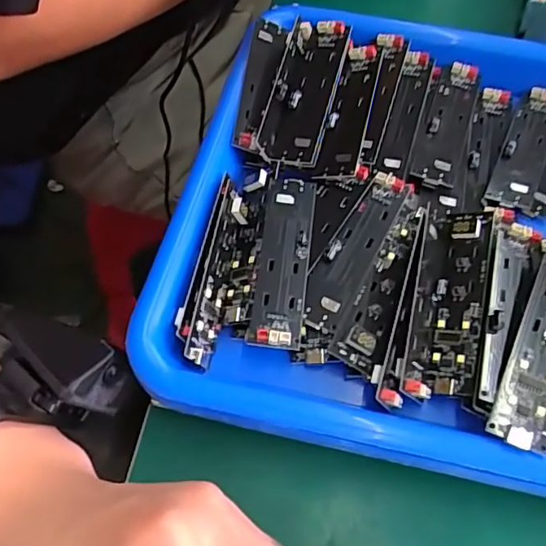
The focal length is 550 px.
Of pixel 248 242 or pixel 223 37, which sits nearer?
pixel 248 242

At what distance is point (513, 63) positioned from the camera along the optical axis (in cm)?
32.7

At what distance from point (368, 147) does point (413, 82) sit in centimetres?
6.1

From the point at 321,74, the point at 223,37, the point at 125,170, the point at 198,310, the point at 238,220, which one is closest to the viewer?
the point at 198,310

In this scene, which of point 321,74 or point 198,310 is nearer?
point 198,310

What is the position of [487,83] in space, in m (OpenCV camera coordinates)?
(0.130, -0.115, 0.331)

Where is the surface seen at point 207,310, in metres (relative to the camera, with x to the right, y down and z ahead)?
(-0.030, 0.017, 0.253)

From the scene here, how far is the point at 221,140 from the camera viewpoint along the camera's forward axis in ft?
0.949

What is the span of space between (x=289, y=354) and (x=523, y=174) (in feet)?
0.537

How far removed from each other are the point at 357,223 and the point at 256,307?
0.231ft

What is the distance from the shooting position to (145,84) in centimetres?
55.9

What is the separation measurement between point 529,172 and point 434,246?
0.252ft

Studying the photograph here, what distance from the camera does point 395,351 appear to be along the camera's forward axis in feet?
0.793

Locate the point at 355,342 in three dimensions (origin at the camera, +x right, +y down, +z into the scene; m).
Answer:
(0.037, 0.031, 0.246)

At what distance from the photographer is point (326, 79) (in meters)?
0.308

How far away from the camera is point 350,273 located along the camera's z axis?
268mm

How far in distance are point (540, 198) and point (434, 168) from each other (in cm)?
6.3

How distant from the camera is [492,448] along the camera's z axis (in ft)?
0.702

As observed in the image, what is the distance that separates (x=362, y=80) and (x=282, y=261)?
0.418 feet

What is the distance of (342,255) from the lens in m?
0.274

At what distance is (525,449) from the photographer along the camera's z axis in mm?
210

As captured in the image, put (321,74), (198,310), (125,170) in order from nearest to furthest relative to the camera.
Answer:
(198,310)
(321,74)
(125,170)
